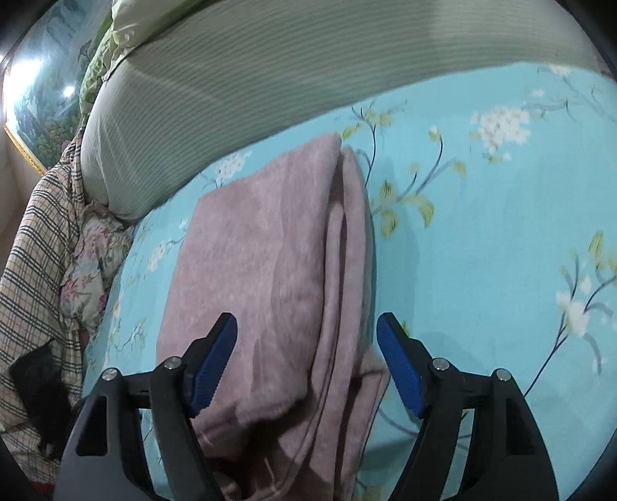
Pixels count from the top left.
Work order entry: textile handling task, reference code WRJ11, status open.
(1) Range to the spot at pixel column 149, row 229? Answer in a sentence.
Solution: Seen from the camera, the spot at pixel column 149, row 229 lies at a depth of 50.0 centimeters.
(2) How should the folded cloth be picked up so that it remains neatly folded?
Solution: Grip all layers together and lift slowly.
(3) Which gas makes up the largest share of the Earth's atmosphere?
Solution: Nitrogen
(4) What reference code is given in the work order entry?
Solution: WRJ11
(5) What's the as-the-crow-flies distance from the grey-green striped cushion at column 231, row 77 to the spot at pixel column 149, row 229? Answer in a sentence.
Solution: The grey-green striped cushion at column 231, row 77 and the spot at pixel column 149, row 229 sit about 40.9 centimeters from each other.
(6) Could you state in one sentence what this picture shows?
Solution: The picture shows a gripper with blue-padded fingers positioned around a folded mauve cloth on a floral blue surface.
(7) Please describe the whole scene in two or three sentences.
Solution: A folded, dusty mauve cloth lies on a light blue fabric surface decorated with flowers and branches. Behind it is a long grey-green cushion, with a plaid fabric and a floral fabric at the left. Two black gripper fingers with blue pads are visible at the bottom of the view.
